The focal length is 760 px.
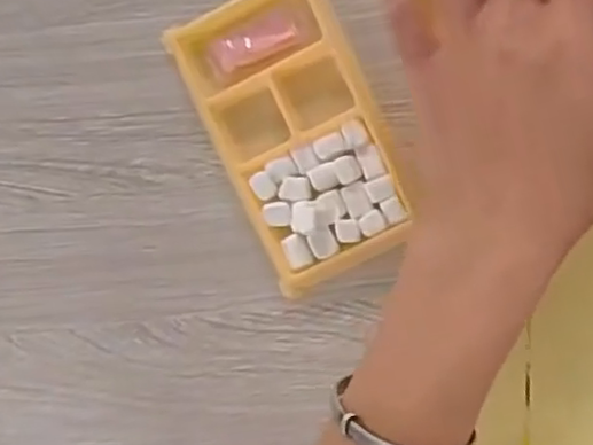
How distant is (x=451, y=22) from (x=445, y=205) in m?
0.067

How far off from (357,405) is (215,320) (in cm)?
11.9

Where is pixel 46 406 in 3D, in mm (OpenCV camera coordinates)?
(-126, 96, 407)

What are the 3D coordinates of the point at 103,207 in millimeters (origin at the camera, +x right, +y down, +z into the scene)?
(-92, -6, 395)

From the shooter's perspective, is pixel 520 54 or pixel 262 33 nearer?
pixel 520 54

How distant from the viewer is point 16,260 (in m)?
0.403

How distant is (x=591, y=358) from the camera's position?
0.336 metres

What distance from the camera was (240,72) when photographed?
1.215ft

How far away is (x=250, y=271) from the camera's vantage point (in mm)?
374

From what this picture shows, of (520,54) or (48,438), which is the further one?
(48,438)

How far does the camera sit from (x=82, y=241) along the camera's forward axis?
39.6 cm

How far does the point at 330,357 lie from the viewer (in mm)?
365

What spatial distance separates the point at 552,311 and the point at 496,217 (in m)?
0.097

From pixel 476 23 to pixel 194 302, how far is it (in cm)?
19.5

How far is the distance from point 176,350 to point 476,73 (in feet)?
0.673

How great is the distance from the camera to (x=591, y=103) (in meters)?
0.256

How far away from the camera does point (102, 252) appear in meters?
0.396

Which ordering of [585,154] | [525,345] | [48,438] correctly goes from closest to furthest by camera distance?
1. [585,154]
2. [525,345]
3. [48,438]

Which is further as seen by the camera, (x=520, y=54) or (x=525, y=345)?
(x=525, y=345)

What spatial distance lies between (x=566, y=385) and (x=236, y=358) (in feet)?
0.525

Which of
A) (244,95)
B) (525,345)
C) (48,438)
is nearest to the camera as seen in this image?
(525,345)

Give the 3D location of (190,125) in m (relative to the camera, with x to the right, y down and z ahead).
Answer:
(-0.049, -0.045, 0.383)

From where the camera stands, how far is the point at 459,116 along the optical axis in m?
0.270
